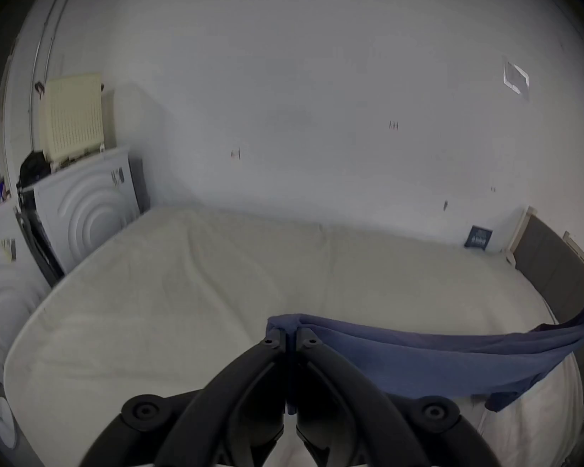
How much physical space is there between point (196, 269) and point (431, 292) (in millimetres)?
712

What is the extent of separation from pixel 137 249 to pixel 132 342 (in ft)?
1.257

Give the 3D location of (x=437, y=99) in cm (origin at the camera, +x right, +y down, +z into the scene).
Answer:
(58.2, -54.1, 55.5)

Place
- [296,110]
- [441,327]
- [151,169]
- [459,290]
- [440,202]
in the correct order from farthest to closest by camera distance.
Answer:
[151,169] > [440,202] > [296,110] > [459,290] > [441,327]

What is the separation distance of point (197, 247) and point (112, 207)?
24.54 inches

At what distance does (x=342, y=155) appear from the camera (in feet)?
2.511

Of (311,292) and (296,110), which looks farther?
(296,110)

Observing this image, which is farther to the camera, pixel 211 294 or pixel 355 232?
pixel 355 232

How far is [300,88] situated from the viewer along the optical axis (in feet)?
2.162

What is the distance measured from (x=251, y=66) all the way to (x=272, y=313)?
2.935 feet

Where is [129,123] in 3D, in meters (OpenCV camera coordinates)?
(-0.945, -0.662, 0.818)

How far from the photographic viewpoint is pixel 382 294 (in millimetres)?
510

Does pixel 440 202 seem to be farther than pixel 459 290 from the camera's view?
Yes

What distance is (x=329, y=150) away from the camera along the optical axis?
0.765m

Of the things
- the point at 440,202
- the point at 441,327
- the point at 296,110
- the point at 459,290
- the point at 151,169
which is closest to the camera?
the point at 441,327

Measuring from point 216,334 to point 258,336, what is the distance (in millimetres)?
91

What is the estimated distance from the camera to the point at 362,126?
690mm

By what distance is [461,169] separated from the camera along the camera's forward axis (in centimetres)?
66.4

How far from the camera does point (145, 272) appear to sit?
49.4 centimetres

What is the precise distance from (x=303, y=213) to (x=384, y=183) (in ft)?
1.269

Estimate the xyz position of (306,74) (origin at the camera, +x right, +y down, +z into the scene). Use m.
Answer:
(0.057, -0.615, 0.625)

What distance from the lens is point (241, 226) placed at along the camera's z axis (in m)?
0.766

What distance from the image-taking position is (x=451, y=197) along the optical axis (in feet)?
2.414
